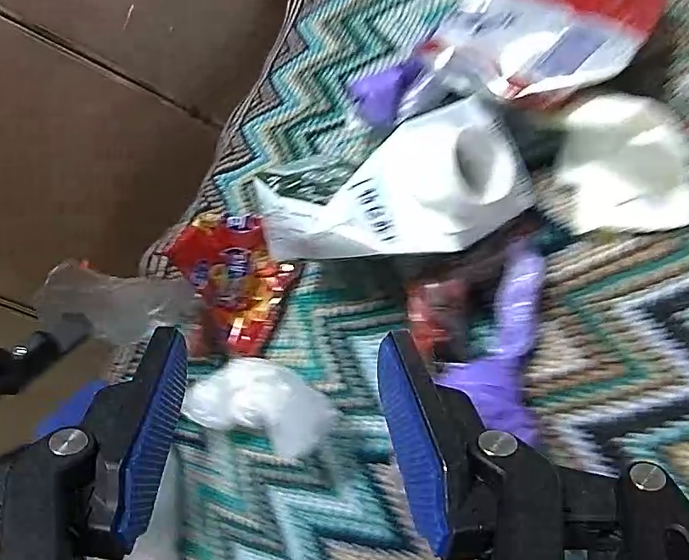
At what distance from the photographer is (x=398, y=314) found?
22.9 cm

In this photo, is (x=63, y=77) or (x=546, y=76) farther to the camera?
(x=63, y=77)

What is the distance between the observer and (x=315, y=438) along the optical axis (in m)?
0.196

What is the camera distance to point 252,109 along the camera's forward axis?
383 mm

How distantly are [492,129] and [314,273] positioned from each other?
145 mm

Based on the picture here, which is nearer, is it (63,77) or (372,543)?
(372,543)

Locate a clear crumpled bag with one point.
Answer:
[262,404]

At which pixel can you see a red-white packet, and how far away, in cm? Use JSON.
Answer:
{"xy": [550, 30], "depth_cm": 16.4}

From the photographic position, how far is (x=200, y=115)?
45.4cm

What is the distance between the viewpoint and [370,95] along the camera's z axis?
234 mm

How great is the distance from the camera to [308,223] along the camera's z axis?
0.645ft

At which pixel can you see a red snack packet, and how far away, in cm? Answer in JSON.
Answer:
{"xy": [228, 285], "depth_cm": 28.4}

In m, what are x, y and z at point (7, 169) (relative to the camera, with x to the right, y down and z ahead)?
(-0.296, -0.091, 0.386)

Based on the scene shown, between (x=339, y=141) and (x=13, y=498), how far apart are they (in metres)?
0.266

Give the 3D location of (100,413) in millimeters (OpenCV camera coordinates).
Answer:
(-43, 25, 86)

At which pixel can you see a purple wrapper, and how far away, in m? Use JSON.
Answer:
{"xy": [516, 336], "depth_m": 0.176}

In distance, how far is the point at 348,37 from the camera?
325mm

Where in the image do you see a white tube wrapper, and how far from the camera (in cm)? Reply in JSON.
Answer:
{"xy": [423, 191], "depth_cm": 16.1}

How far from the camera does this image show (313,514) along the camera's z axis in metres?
0.224

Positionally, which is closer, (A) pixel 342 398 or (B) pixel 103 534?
(B) pixel 103 534

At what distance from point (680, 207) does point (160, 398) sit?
0.526 ft

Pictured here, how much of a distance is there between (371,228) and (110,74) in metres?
0.335
